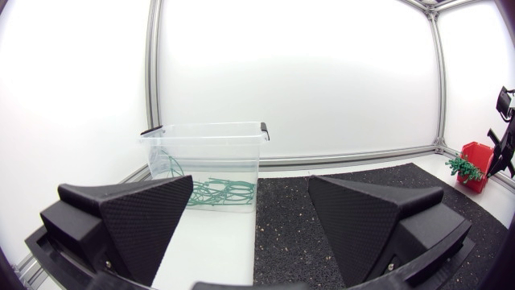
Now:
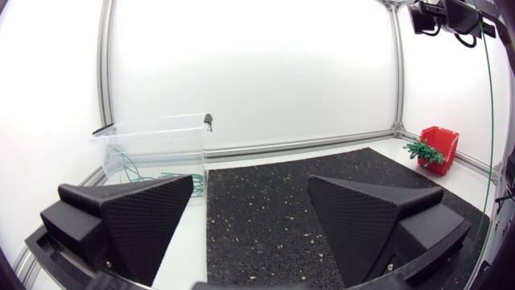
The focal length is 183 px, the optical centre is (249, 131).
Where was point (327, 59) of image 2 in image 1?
[375, 70]
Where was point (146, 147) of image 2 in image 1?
[201, 151]
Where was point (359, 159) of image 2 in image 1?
[403, 174]
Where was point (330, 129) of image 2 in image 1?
[376, 142]
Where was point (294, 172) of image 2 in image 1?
hidden
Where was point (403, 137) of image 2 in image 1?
[444, 153]
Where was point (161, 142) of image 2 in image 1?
[217, 147]
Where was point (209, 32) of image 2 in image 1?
[261, 40]
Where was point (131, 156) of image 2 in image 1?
[178, 159]
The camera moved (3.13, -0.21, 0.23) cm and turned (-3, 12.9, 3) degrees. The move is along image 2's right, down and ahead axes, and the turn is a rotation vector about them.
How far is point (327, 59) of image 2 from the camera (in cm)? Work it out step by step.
Match in image 1: (375, 70)
Lens distortion: too large to triangulate
Estimated depth ≈ 63.9 cm
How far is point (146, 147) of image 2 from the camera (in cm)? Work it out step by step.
Match in image 1: (201, 151)
Lens distortion: too large to triangulate
Estimated depth ≈ 30.2 cm
